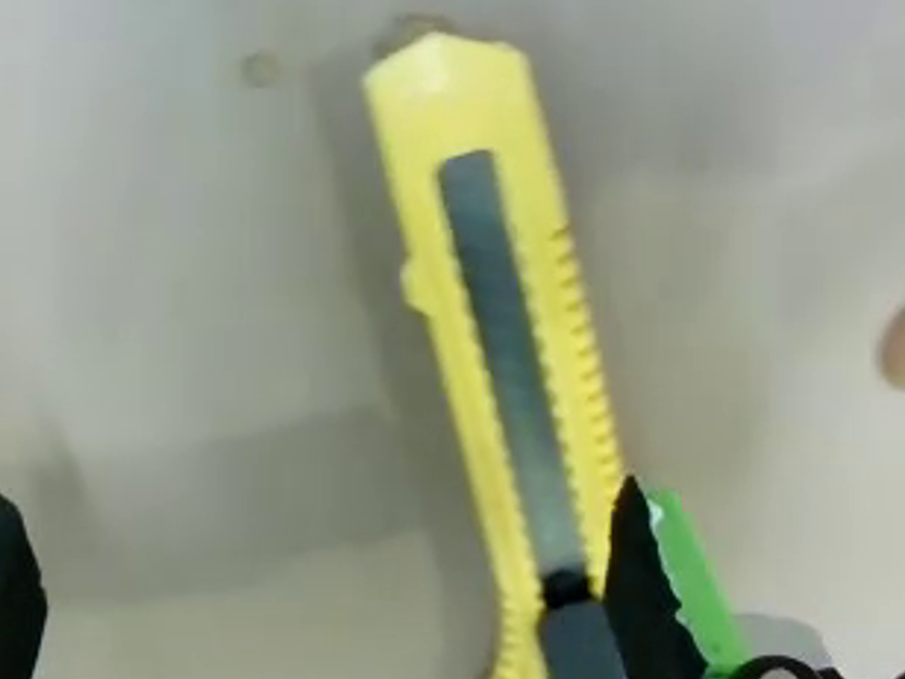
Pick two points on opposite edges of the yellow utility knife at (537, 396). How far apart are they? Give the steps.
Physical size ~ 2.4 cm
Opposite edges: (452, 410), (603, 387)
Size in pixels = sqrt((603 - 452)**2 + (410 - 387)**2) = 153 px
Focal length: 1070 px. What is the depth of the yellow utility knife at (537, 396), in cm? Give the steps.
Distance = focal length * physical size / size in pixels = 1070 * 2.4 / 153 = 16.8 cm
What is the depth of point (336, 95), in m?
0.15
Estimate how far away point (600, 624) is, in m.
0.17
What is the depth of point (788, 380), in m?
0.17
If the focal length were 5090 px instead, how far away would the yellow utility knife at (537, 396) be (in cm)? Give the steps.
Distance = focal length * physical size / size in pixels = 5090 * 2.4 / 153 = 79.8 cm
